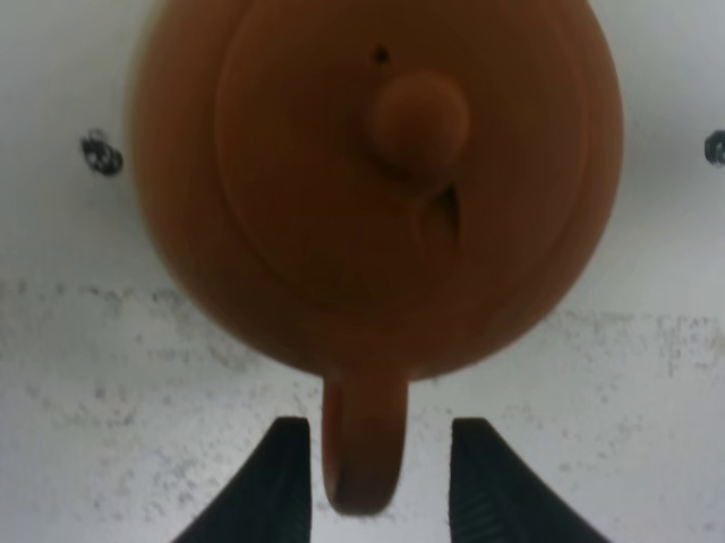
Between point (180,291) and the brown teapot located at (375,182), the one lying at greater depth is point (180,291).
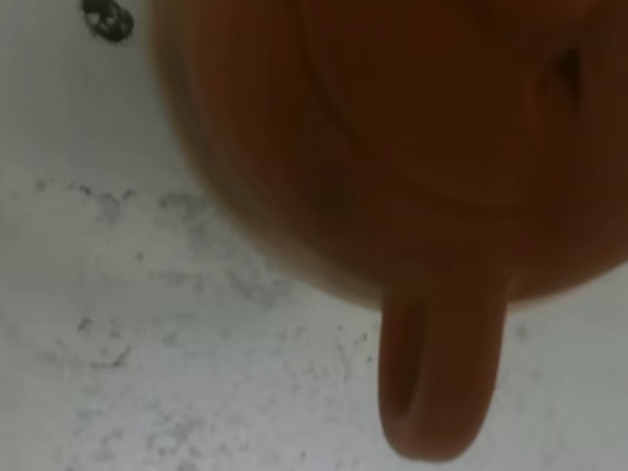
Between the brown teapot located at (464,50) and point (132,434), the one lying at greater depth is point (132,434).
